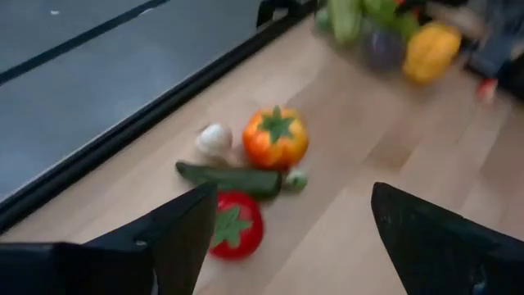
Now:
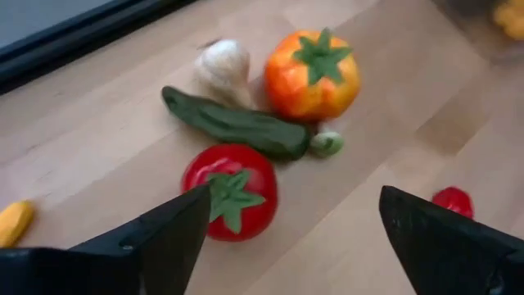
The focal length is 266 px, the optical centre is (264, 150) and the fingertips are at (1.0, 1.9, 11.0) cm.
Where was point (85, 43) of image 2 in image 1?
[123, 141]
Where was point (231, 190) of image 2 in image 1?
[229, 221]
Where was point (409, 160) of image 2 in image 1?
[363, 183]
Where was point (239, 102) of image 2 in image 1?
[228, 164]
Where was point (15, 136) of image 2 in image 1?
[79, 215]
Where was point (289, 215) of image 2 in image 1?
[278, 239]
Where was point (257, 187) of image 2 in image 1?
[248, 217]
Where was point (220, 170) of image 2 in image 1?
[220, 210]
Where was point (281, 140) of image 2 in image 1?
[261, 184]
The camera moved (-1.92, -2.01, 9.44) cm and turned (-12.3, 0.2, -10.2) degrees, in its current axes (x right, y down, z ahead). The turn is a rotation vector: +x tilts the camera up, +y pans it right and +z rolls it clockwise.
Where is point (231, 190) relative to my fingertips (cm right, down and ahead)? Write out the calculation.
In image 1: (229, 221)
Lens distortion: small
Without the rotation = (229, 221) rotated by (12.3, -0.2, 10.2) degrees = (222, 156)
Disparity in y = 156 − 190 = -34 px
Pixels from centre = 156 − 150 = 6 px
Depth = (focal length × move down − pixels from centre × move ahead) / disparity = (266 × (-2.01) − 6 × 9.44) / (-34) = (-534.66 − 56.64) / (-34) = -591.3 / (-34) = 17.4 cm
Right of the camera = (x − centre x) × depth / focal length = (231 − 264) × 17.4 / 266 = -2.2 cm
Down from the camera = (y − centre y) × depth / focal length = (190 − 150) × 17.4 / 266 = 2.6 cm
Offset = (right, down, depth) − fingertips = (-2.2, 2.6, 17.4) − (1.0, 1.9, 11.0) = (-3.2, 0.7, 6.4) cm
Between the fingers? no
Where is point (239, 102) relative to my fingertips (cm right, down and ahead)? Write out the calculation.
In image 1: (228, 164)
Lens distortion: small
Without the rotation = (228, 164) rotated by (12.3, -0.2, 10.2) degrees = (230, 100)
Disparity in x = 230 − 239 = -9 px, too small to triangulate
Depth by eye ≈ 23.2 cm
Right of the camera = (x − centre x) × depth / focal length = (239 − 264) × 23.2 / 266 = -2.2 cm
Down from the camera = (y − centre y) × depth / focal length = (102 − 150) × 23.2 / 266 = -4.2 cm
Offset = (right, down, depth) − fingertips = (-2.2, -4.2, 23.2) − (1.0, 1.9, 11.0) = (-3.2, -6.1, 12.2) cm
Between the fingers? no
